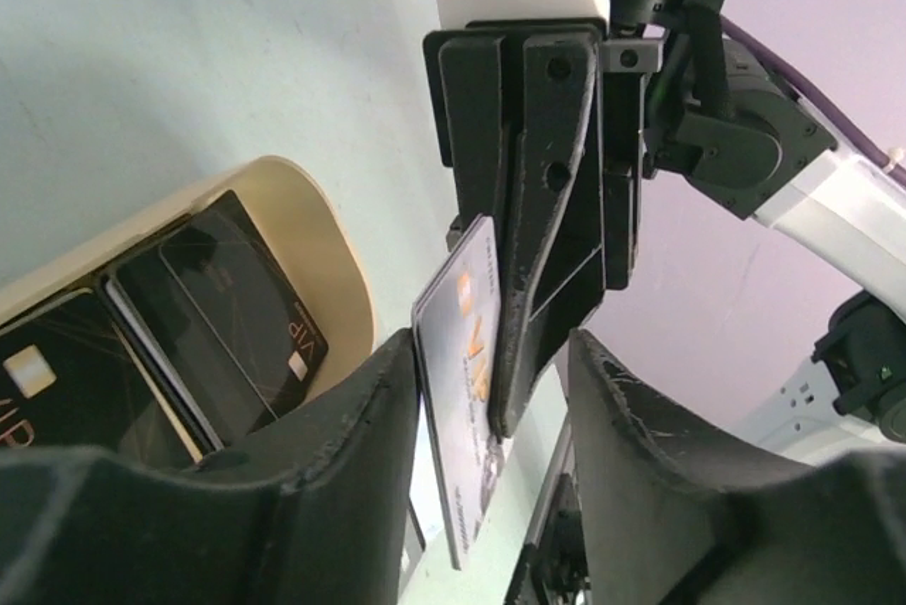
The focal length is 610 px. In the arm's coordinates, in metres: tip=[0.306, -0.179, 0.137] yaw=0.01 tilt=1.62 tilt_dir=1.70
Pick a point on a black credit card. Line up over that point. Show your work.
Black credit card: pixel (53, 386)
Going straight down, the gripper lands at: (454, 350)
Gap right in the picture: about -0.031 m
Gap up in the picture: about -0.004 m
Picture right, in the arm's axes = (cos(yaw), sin(yaw)) = (cos(0.01), sin(0.01)) = (1.000, 0.010)
Picture up, in the arm's axes = (-sin(yaw), cos(yaw)) = (-0.010, 1.000)
Move = gap right * picture right + gap up * picture up = -0.031 * (1.000, 0.010) + (-0.004) * (-0.010, 1.000) = (-0.031, -0.004) m
Goal = tip + move = (0.306, -0.179) + (-0.031, -0.004) = (0.275, -0.183) m
Length of the move = sqrt((-0.031)^2 + (-0.004)^2) = 0.031 m
Lined up before moving (within 0.02 m)? 0.031 >= 0.02, so no
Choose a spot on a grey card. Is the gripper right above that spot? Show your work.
Grey card: pixel (457, 308)
Going straight down, the gripper lands at: (454, 350)
Gap right in the picture: about -0.007 m
Gap up in the picture: about 0.007 m
Picture right, in the arm's axes = (cos(yaw), sin(yaw)) = (cos(0.01), sin(0.01)) = (1.000, 0.010)
Picture up, in the arm's axes = (-sin(yaw), cos(yaw)) = (-0.010, 1.000)
Move = gap right * picture right + gap up * picture up = -0.007 * (1.000, 0.010) + 0.007 * (-0.010, 1.000) = (-0.007, 0.007) m
Goal = tip + move = (0.306, -0.179) + (-0.007, 0.007) = (0.299, -0.172) m
Length of the move = sqrt((-0.007)^2 + 0.007^2) = 0.010 m
Lined up (within 0.02 m)? 0.010 < 0.02, so yes
